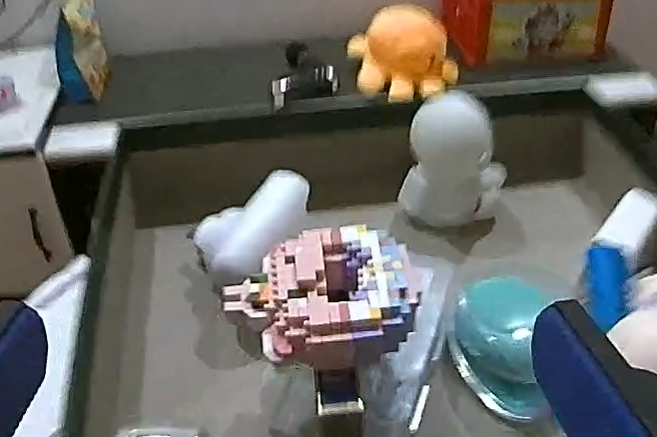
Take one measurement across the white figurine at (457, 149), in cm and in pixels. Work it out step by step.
Actual span ~ 7.1 cm
Edge pixels: (445, 226), (467, 93)
Span in pixels = sqrt((467 - 445)**2 + (226 - 93)**2) = 135 px
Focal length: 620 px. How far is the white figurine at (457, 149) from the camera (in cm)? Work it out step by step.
Depth = focal length * actual span / span in pixels = 620 * 7.1 / 135 = 32.6 cm
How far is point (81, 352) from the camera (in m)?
0.21
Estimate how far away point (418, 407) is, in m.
0.23
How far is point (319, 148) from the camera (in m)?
0.34
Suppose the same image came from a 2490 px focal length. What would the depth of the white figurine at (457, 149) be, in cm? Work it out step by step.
Depth = focal length * actual span / span in pixels = 2490 * 7.1 / 135 = 131.0 cm
